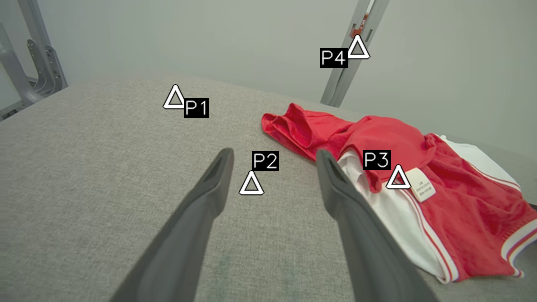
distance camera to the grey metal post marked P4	61.0 cm
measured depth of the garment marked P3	20.5 cm
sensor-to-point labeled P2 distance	20.8 cm
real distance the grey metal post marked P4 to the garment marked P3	53.8 cm
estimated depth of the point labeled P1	31.6 cm
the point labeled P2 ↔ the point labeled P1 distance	20.0 cm
